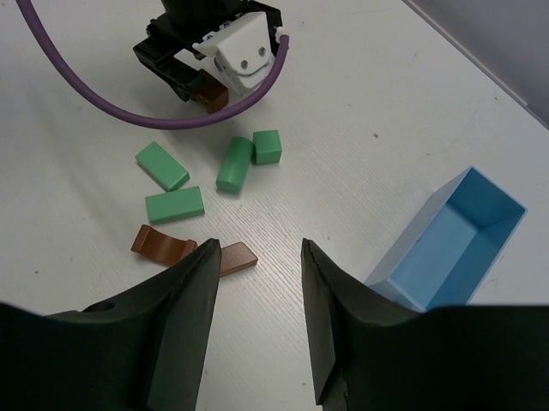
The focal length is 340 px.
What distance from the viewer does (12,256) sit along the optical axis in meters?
0.35

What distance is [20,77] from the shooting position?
1.361 ft

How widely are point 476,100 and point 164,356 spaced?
55.0cm

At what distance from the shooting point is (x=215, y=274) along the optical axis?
13.9 centimetres

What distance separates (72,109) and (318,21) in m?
0.36

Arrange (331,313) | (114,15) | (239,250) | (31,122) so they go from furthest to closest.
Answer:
(114,15) → (31,122) → (239,250) → (331,313)

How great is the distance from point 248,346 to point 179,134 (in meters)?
0.26

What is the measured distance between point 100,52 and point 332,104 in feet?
1.03

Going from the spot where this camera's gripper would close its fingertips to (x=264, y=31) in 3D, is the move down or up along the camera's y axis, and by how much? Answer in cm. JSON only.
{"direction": "up", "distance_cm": 16.6}

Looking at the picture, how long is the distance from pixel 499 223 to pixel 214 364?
34.7cm

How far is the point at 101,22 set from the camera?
1.494 ft

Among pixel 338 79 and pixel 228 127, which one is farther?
pixel 338 79

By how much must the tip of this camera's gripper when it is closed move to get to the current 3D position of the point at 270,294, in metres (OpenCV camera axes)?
(0.002, 0.074, 0.213)

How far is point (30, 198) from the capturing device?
0.37 m

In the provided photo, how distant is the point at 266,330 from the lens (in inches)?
13.79

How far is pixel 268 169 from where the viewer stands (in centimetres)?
41.1

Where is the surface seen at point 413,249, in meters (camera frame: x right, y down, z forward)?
(0.164, 0.046, 0.395)

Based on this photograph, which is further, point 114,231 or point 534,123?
point 534,123

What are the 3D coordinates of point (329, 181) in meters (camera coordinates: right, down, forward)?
(0.068, -0.035, 0.414)

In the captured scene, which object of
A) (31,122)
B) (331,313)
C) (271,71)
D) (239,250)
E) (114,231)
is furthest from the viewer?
(31,122)

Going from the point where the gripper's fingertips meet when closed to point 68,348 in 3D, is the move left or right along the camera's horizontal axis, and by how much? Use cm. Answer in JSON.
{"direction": "left", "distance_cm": 2.2}

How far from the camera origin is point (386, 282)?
30.9 cm

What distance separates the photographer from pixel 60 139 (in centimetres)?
39.4

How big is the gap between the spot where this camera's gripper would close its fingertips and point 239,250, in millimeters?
198

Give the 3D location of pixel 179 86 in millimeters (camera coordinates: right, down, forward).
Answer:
(-94, -123, 330)

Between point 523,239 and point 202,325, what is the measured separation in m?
0.45

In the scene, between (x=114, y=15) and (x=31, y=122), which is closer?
(x=31, y=122)
